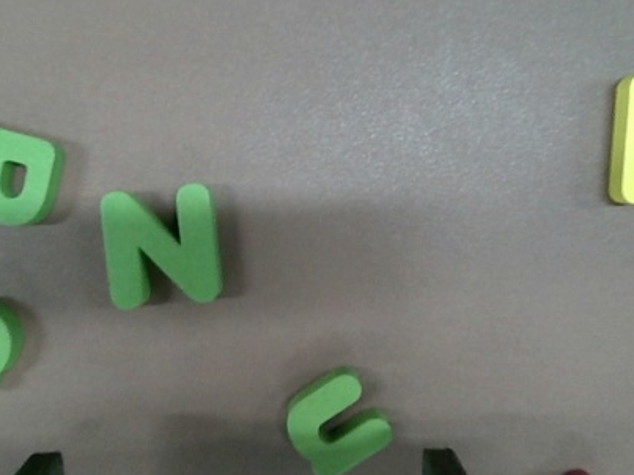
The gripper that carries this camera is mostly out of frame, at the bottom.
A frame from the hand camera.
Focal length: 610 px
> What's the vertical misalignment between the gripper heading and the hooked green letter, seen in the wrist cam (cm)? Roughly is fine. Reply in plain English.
According to the wrist camera, the hooked green letter sits relative to the claw's center line at 1 cm up.
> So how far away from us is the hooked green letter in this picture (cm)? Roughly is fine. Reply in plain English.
The distance from the camera to the hooked green letter is 16 cm.
